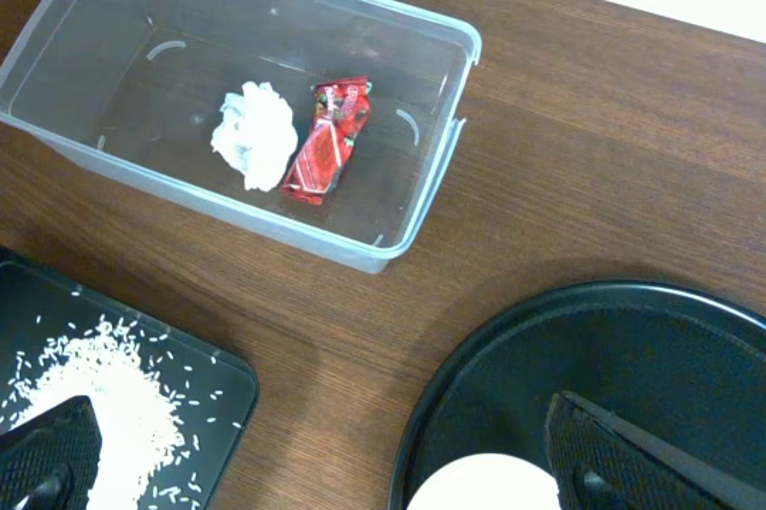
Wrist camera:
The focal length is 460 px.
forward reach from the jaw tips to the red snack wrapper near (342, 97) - 34 cm
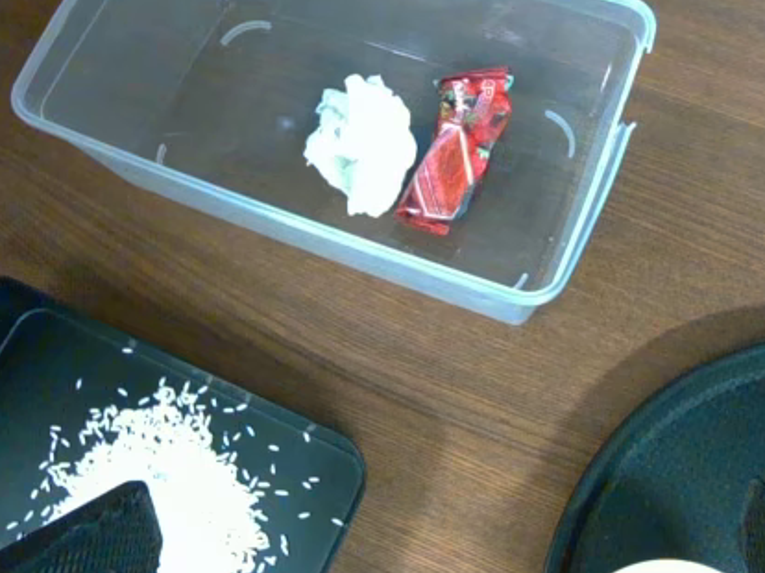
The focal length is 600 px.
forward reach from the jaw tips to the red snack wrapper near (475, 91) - 35 cm
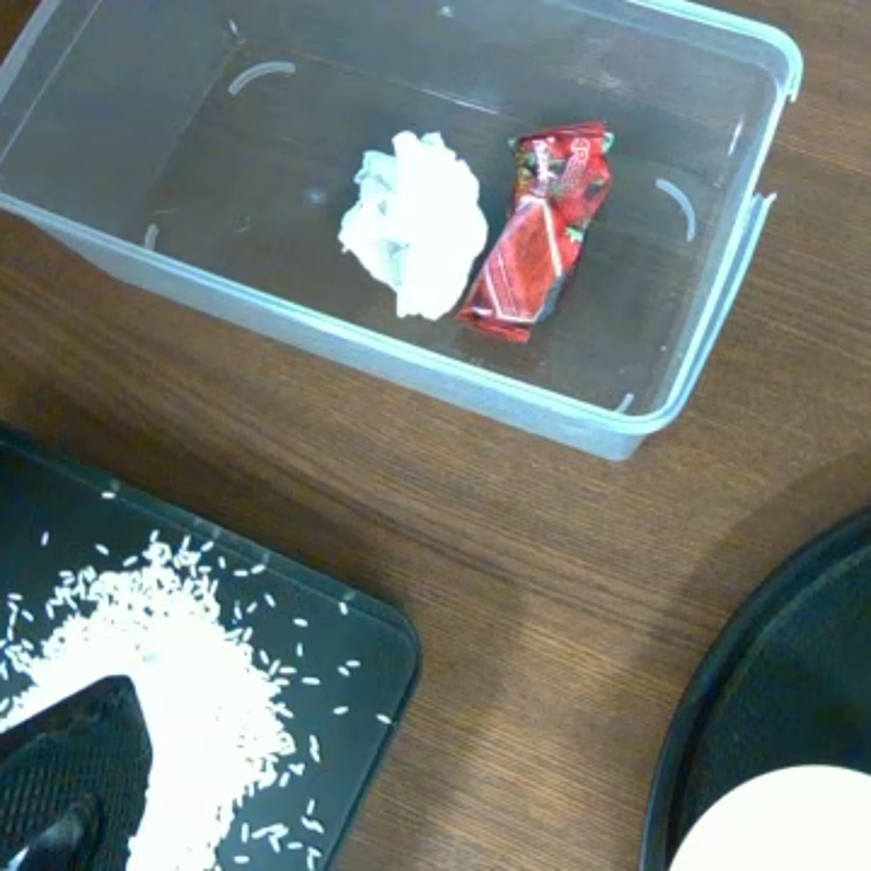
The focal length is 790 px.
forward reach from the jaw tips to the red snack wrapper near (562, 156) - 35 cm
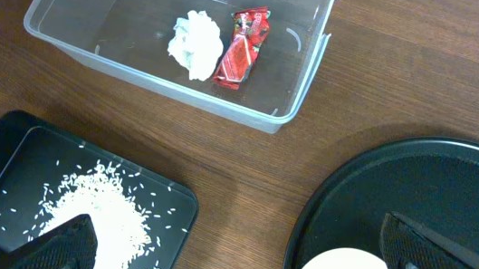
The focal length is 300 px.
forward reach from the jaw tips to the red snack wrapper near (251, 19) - 35 cm
